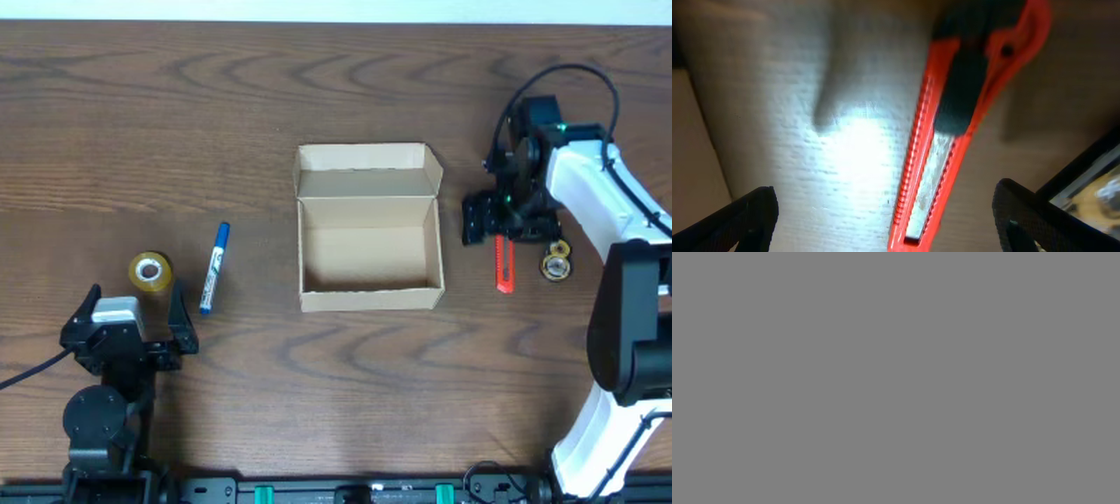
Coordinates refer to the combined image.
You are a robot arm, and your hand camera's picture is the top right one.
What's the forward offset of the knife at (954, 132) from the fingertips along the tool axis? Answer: 1.7 centimeters
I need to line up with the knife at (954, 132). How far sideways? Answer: 3.2 centimeters right
